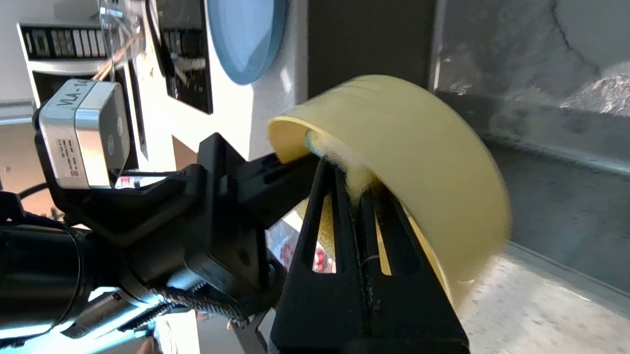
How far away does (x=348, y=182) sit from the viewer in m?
0.124

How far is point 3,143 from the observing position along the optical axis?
2767 millimetres

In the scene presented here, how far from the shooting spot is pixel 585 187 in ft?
1.063

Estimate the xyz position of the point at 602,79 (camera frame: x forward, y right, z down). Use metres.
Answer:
(0.347, 0.275, -0.094)

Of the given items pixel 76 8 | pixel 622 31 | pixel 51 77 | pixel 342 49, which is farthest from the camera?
pixel 76 8

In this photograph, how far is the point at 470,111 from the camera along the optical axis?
475 millimetres

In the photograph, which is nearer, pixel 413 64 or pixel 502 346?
pixel 502 346

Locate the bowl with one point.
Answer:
(422,160)

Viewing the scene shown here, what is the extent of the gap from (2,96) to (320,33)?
1554 mm

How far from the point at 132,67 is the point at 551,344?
1.239 m

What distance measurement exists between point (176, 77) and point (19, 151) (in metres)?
2.834

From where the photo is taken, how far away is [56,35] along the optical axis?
1.068 m

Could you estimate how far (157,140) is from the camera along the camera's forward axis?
1150 mm

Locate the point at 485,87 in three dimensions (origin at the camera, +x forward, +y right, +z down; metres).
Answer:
(0.450, 0.209, -0.110)

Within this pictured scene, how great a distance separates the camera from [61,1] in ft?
4.503

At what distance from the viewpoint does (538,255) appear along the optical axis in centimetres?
23.4

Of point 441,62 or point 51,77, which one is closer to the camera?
point 441,62

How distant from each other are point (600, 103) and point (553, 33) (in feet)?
0.286
